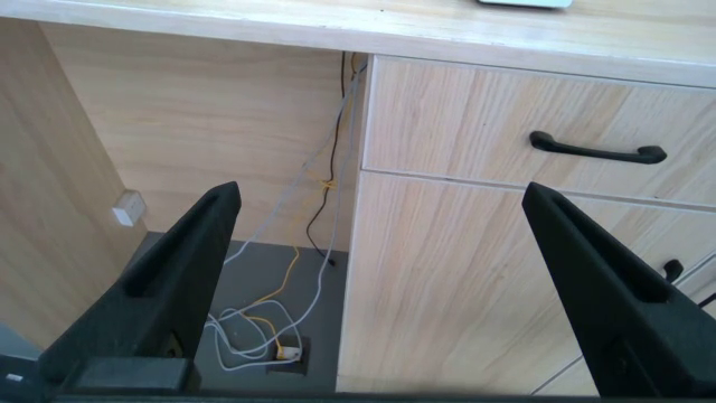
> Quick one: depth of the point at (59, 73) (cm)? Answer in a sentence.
Relative to the camera, the point at (59, 73) sits at a depth of 92.8 cm.
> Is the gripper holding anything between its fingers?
No, it's empty.
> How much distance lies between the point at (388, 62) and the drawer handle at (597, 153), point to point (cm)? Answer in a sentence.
From the point at (388, 62) to the drawer handle at (597, 153) it is 19.3 cm.
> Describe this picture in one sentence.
Two black gripper fingers reach toward a light wood desk with black-handled storage on the right and an open space on the left where white, yellow and black cables hang down to a dark grey floor.
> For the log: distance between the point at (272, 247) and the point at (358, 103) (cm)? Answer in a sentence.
The distance of the point at (272, 247) from the point at (358, 103) is about 66.5 cm.
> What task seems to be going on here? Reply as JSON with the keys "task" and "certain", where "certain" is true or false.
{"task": "possibly approaching the furniture to open a drawer or cupboard", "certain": false}
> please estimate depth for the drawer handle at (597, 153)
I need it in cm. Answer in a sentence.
Judging by eye, the drawer handle at (597, 153) is 31.4 cm from the camera.
